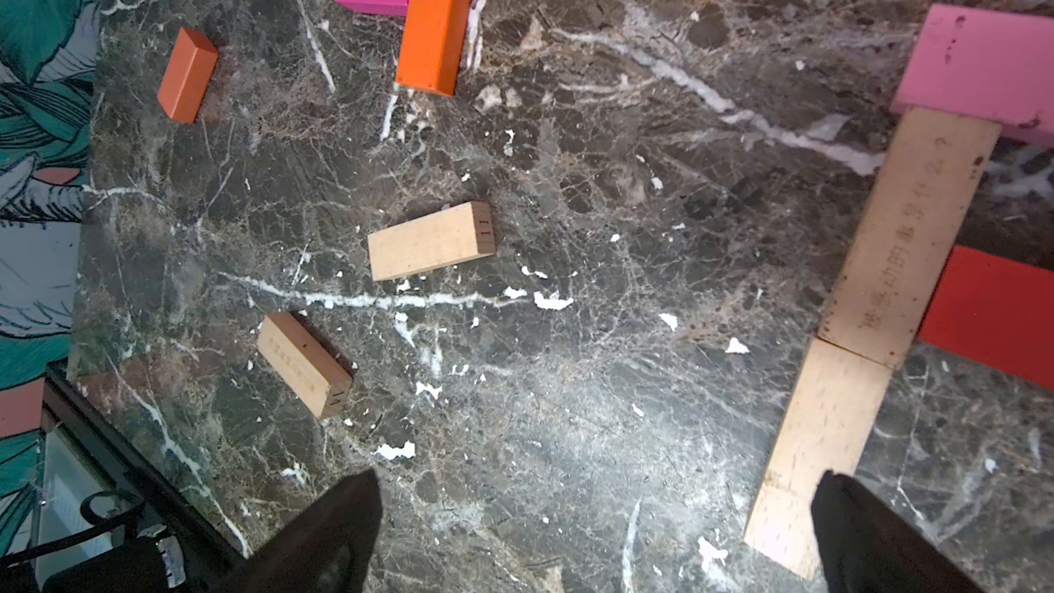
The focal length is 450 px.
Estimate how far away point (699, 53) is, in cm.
18.3
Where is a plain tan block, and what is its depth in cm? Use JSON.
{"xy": [446, 237], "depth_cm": 22.3}
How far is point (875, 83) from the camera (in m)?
0.156
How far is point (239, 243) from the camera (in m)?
0.329
